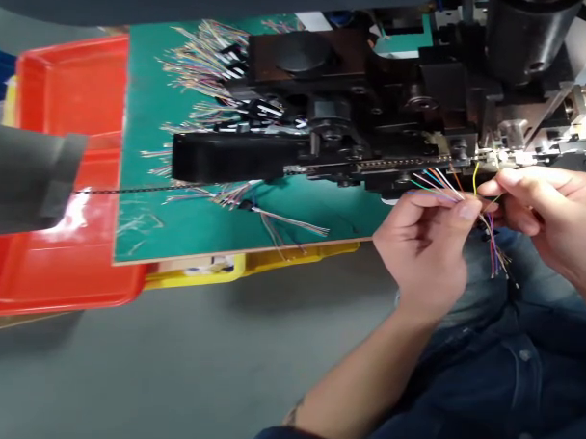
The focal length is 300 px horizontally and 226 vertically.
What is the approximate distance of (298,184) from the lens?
389 millimetres

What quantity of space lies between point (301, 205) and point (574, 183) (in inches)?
11.17

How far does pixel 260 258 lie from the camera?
70.1cm

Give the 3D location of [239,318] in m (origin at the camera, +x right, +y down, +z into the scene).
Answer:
(-0.148, 0.446, 1.365)

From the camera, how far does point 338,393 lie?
1.041ft

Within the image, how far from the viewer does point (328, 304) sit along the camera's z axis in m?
1.137

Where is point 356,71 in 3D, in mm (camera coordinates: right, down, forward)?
(20, -80, 125)

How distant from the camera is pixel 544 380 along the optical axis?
254 mm

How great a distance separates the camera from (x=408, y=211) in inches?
8.65

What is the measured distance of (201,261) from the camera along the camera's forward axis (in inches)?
25.94

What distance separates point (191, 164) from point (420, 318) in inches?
8.50

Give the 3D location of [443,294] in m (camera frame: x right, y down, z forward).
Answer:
(0.099, 0.078, 0.219)

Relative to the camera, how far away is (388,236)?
0.765 ft

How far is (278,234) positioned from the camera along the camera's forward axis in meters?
0.394
